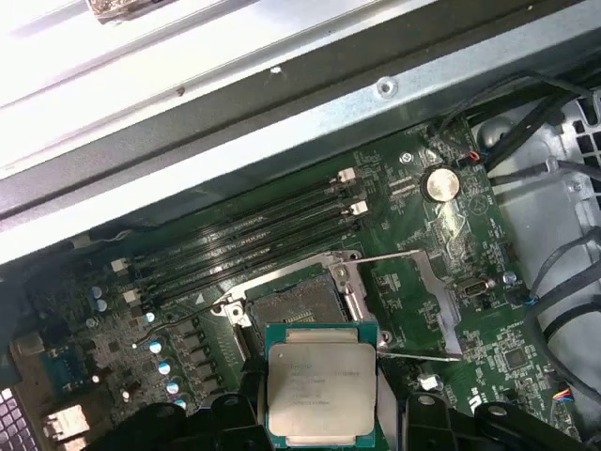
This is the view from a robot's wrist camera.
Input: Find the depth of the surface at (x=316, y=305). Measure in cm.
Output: 23.8 cm
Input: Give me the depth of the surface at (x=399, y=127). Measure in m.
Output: 0.217 m
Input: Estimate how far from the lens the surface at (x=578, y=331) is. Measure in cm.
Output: 25.1 cm
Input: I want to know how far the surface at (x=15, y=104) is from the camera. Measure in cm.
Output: 25.4 cm
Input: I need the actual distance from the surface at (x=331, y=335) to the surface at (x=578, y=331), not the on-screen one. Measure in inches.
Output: 8.2 in
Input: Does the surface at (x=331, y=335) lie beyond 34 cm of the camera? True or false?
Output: False
